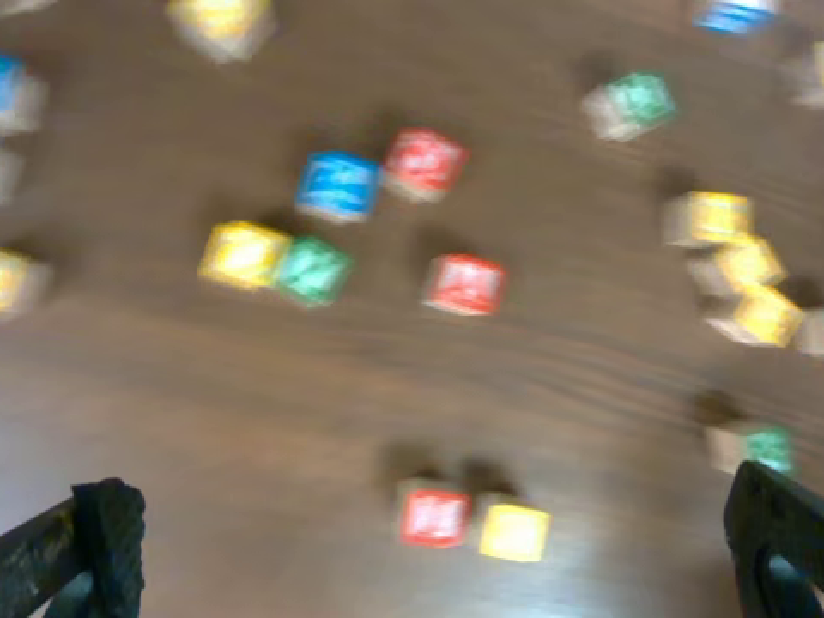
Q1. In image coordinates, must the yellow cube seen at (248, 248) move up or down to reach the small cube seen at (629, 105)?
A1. up

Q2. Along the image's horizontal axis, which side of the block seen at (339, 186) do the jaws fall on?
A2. right

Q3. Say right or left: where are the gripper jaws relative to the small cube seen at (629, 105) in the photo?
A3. left

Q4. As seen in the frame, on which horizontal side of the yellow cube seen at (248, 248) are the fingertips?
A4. right

